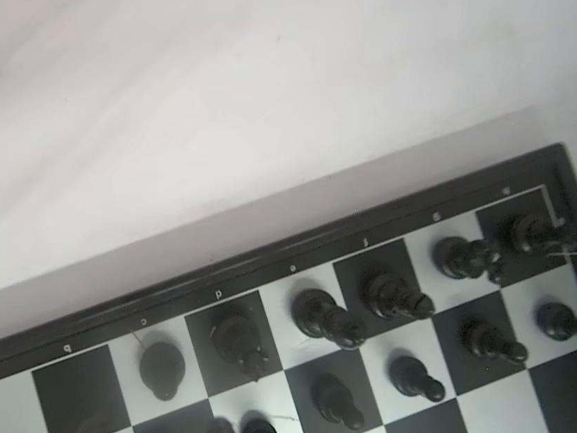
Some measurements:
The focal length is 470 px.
pixel (136, 58) depth (metres) = 0.222
pixel (102, 215) depth (metres) = 0.216
pixel (465, 228) depth (metres) = 0.249
pixel (468, 33) depth (metres) = 0.275
pixel (308, 165) depth (metres) = 0.248
pixel (5, 70) depth (metres) = 0.201
pixel (166, 245) z distance from camera (metres) = 0.226
